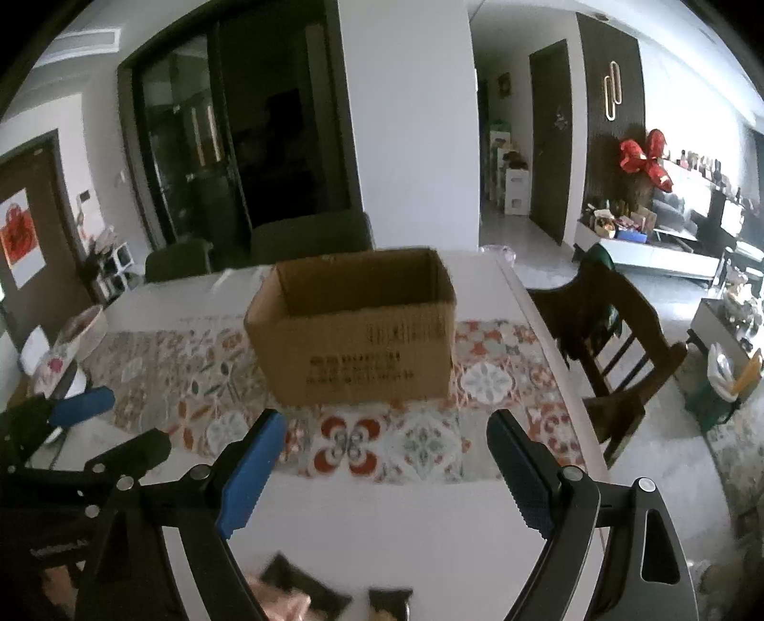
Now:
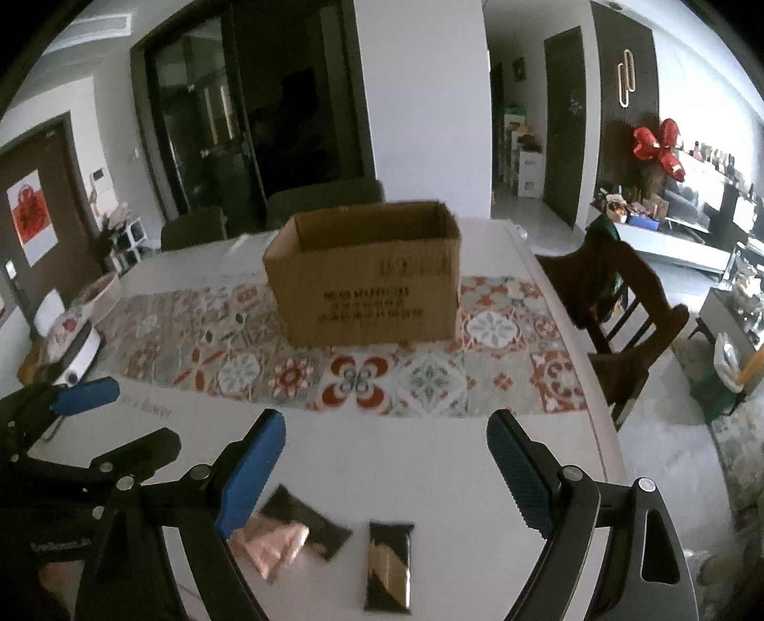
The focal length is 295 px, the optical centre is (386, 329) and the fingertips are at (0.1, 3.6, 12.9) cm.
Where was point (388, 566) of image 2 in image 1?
out of view
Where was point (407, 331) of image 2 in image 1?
[399, 391]
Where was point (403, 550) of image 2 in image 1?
[403, 616]
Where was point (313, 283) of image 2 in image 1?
[299, 349]
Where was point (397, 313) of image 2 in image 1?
[387, 376]
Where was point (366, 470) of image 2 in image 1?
[362, 539]
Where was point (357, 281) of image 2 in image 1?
[345, 347]
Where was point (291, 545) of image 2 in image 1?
[294, 613]
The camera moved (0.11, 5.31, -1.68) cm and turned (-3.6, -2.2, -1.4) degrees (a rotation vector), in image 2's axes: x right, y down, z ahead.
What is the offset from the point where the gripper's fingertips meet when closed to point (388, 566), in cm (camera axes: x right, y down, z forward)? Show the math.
Same point in image 1: out of view, so can't triangulate
Depth by eye ~ 18.5 cm
Right of the camera ~ 0.2 cm
Down from the camera ~ 19.6 cm
Offset = (right, down, depth) - fingertips = (0.2, 19.6, 18.5) - (0.1, 3.6, 12.9) = (0.1, 16.0, 5.6) cm
Between the fingers? no
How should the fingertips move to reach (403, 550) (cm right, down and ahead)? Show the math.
Same point in image 1: (403, 616)
Lens distortion: too large to triangulate
Depth by eye ~ 19.7 cm
Right of the camera ~ 1.4 cm
Down from the camera ~ 18.6 cm
Offset = (right, down, depth) - fingertips = (1.4, 18.6, 19.7) - (0.1, 3.6, 12.9) = (1.3, 15.0, 6.8) cm
Between the fingers? no
